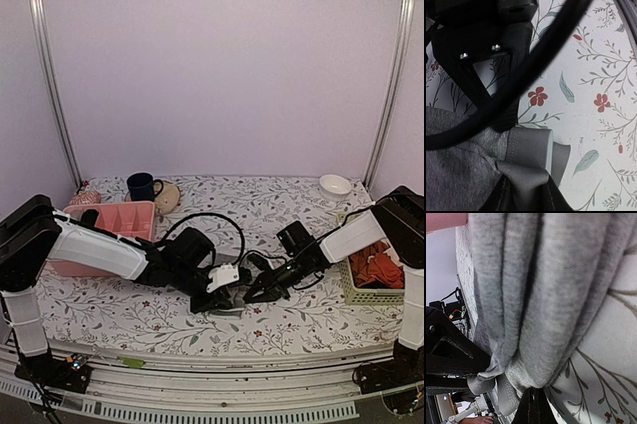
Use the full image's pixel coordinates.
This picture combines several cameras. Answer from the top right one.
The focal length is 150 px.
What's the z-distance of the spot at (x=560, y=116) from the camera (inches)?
That's 5.1 in.
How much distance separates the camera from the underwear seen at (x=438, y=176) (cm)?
Approximately 9.5 cm.
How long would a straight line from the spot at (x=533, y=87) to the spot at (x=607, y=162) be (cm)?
They're about 9.8 cm apart.
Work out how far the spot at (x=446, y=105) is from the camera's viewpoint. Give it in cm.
Around 13.2 cm.
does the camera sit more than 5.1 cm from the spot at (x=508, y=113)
Yep.
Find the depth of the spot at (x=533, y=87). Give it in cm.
13.7 cm.
